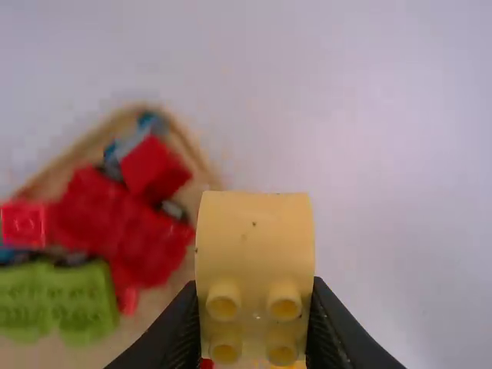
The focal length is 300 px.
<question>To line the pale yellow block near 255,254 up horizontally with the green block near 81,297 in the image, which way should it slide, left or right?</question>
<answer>left</answer>
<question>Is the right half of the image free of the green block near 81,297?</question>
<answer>yes</answer>
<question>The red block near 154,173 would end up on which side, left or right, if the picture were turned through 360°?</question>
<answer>left</answer>
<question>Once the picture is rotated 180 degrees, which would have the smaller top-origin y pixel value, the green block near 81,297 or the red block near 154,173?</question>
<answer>the green block</answer>
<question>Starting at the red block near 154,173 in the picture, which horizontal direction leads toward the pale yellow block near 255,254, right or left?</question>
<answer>right</answer>
